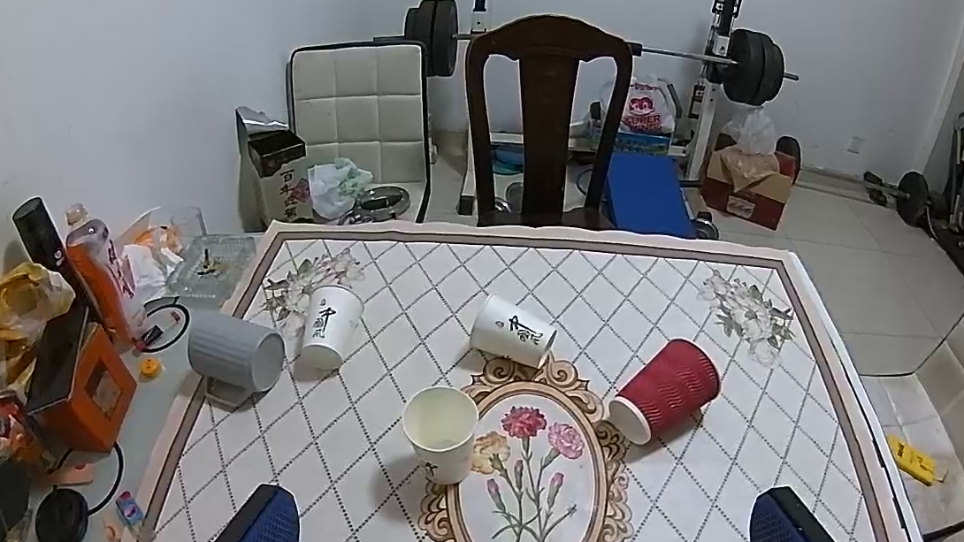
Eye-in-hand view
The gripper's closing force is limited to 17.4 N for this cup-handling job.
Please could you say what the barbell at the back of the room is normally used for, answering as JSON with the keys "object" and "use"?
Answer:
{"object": "barbell", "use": "lifting weights for strength training"}
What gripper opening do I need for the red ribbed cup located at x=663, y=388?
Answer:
approximately 3.1 inches
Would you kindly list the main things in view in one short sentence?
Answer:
There are several paper cups, a grey mug and a red ribbed cup on a patterned tablecloth, with chairs, a barbell, boxes and assorted clutter around the table.
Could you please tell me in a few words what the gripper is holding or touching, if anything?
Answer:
Nothing; it appears empty.
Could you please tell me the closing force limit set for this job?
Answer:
17.4 N
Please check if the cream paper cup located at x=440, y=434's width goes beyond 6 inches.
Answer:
no
